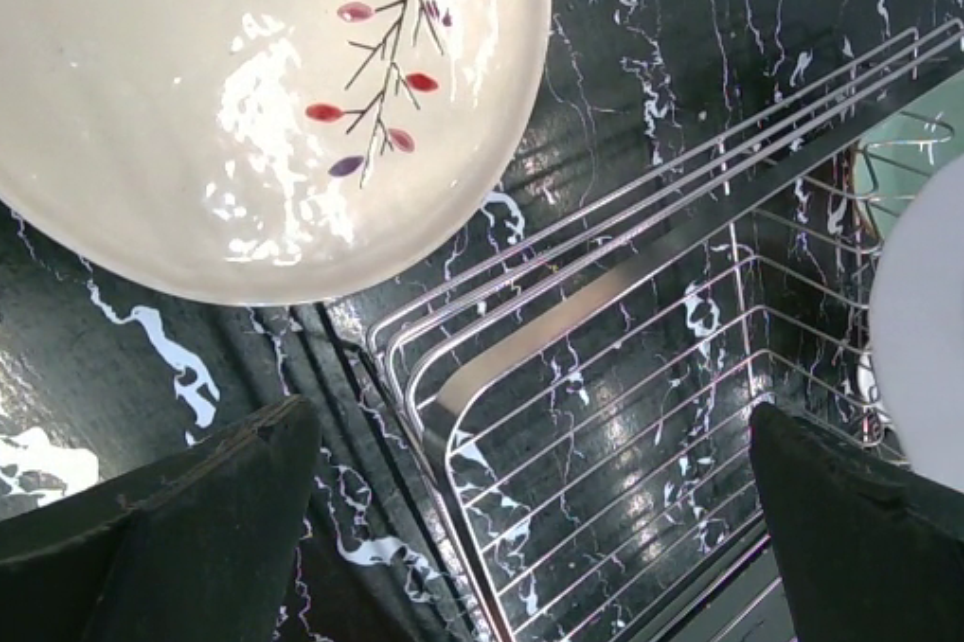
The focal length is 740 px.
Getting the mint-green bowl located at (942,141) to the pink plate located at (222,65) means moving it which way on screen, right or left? Left
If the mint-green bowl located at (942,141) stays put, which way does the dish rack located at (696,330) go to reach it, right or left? Right
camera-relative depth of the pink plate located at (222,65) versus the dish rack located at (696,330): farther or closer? Closer
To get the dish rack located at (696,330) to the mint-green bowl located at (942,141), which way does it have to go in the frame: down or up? Up
